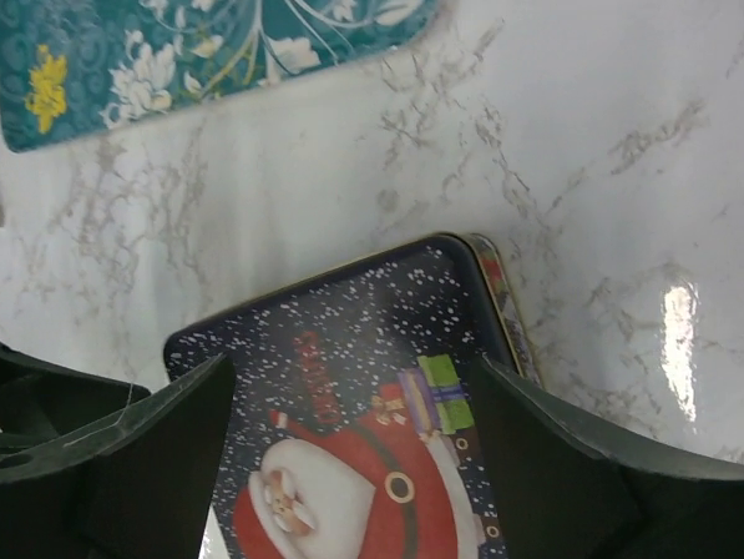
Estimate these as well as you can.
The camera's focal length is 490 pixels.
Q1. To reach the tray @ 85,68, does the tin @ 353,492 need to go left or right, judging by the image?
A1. left

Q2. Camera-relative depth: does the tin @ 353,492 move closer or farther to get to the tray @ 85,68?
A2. farther

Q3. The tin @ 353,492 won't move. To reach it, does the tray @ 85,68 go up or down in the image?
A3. down

